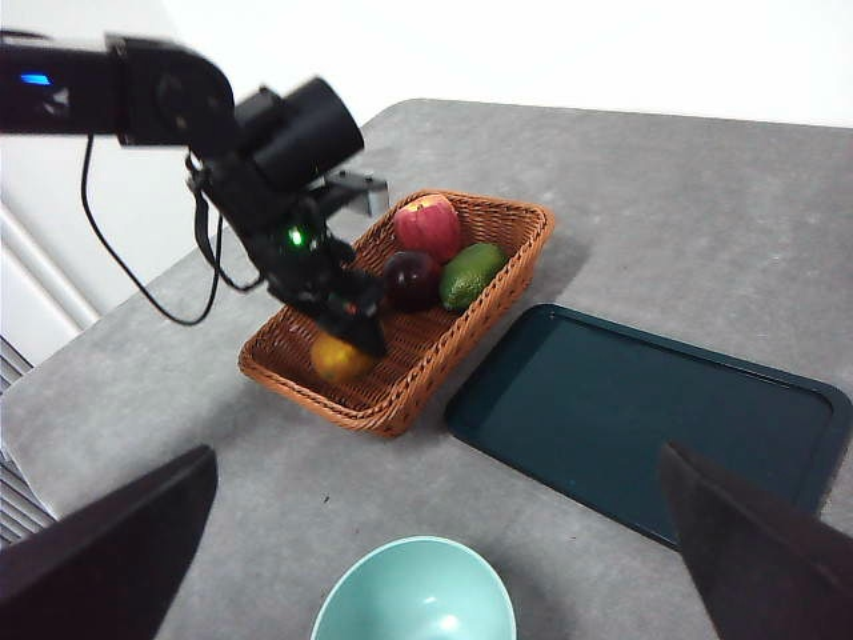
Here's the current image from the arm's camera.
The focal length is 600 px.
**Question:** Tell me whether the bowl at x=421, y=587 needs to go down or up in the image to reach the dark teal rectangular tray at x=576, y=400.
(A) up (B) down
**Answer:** A

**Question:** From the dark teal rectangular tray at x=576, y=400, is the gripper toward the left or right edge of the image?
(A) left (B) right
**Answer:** A

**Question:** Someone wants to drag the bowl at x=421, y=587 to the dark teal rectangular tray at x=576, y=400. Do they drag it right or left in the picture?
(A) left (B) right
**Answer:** B

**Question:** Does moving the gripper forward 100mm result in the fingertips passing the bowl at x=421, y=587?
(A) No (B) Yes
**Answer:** A

